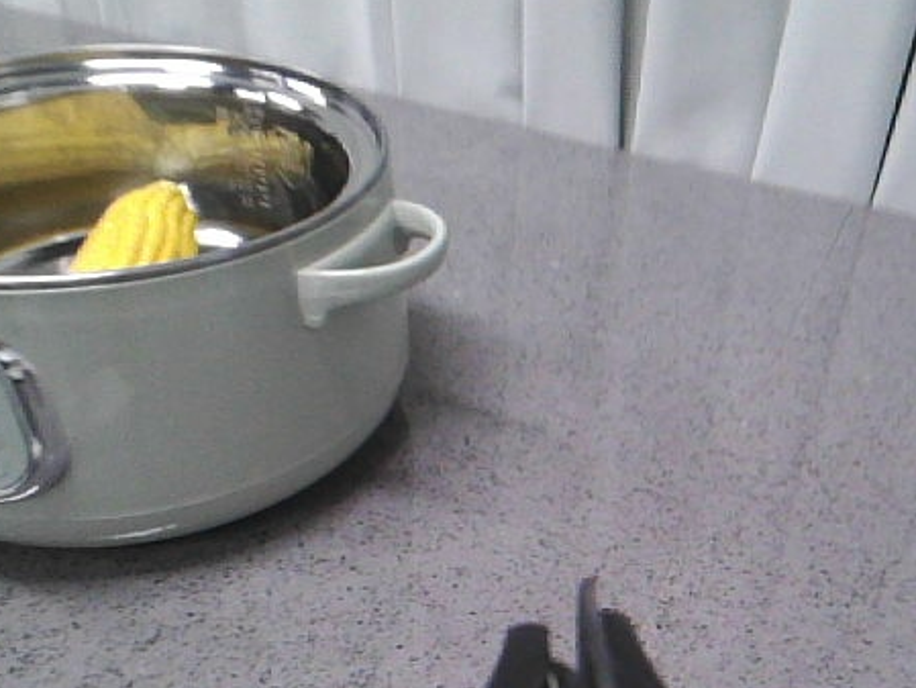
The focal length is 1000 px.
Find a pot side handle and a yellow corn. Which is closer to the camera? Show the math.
Pot side handle: pixel (335, 282), depth ~ 37.0 cm
Yellow corn: pixel (147, 225), depth ~ 47.2 cm
Depths: 37.0 < 47.2
Answer: pot side handle
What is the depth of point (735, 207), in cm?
73.1
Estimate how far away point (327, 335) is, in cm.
39.6
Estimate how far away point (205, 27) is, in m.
0.905
